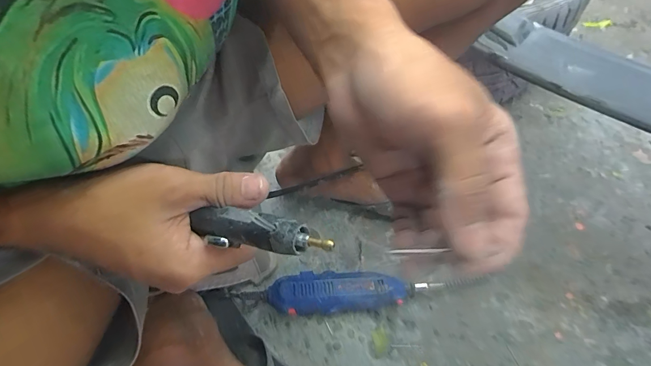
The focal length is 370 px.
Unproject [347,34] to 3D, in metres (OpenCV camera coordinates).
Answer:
(0.012, -0.082, 0.203)

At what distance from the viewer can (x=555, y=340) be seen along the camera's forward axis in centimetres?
53.1

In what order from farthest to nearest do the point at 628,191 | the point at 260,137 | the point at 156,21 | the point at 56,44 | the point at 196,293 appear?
the point at 628,191 > the point at 196,293 > the point at 260,137 > the point at 156,21 > the point at 56,44

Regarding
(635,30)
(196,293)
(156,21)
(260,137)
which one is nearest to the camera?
(156,21)

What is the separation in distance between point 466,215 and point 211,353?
1.248ft

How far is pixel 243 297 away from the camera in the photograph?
516mm

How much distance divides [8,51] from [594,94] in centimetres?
52.7

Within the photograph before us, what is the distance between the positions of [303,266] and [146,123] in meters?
0.409

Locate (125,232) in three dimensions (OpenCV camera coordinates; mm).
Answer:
(-111, 27, 200)

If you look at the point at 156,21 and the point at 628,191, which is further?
the point at 628,191

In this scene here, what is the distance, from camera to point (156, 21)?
0.611ft

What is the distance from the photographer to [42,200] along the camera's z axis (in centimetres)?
19.9

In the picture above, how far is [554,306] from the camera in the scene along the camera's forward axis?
1.826ft

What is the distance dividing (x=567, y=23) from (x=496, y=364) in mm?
527

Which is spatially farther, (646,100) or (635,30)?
(635,30)

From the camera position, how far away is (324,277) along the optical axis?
1.702ft

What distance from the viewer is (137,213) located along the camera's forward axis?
20.1cm

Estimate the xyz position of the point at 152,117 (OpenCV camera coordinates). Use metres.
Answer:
(-0.098, -0.037, 0.204)

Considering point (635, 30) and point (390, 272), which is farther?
point (635, 30)

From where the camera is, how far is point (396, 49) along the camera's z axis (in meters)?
0.178

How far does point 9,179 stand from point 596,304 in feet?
2.288

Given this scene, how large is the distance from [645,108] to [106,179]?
530mm

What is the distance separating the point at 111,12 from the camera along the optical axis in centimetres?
17.2
